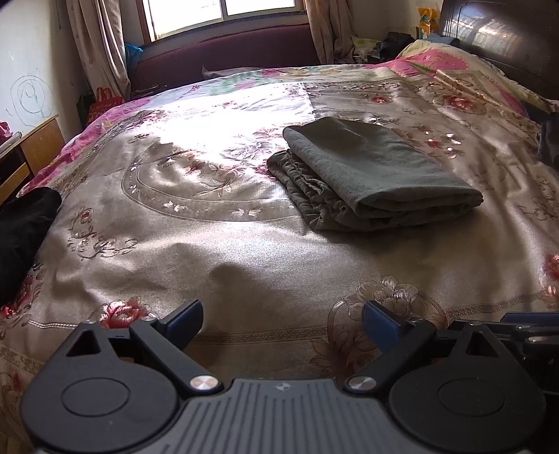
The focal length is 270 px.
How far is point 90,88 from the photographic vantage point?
1817 millimetres

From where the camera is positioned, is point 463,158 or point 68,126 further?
point 68,126

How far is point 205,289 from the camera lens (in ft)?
0.683

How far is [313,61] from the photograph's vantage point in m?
1.942

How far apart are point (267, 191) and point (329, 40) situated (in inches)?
86.49

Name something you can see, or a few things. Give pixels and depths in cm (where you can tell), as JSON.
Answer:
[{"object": "pants", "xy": [375, 174]}, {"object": "bed", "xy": [215, 250], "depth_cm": 23.2}, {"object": "black cloth", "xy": [16, 239]}]

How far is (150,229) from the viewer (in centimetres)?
30.4

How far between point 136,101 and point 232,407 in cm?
155.1

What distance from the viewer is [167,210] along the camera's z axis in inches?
12.86

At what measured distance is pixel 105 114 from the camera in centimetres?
105.0

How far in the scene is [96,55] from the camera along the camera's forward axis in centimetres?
156.9

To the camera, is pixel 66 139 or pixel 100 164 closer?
pixel 100 164

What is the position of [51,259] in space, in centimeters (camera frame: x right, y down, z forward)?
(-33.4, 4.2, 28.8)

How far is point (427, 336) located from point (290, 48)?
2353 mm

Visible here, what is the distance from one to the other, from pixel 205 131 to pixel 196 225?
1.060 ft

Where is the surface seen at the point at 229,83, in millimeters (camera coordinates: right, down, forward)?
(-224, -643, 1071)

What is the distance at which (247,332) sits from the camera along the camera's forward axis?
0.587 ft

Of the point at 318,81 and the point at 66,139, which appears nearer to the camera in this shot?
the point at 318,81
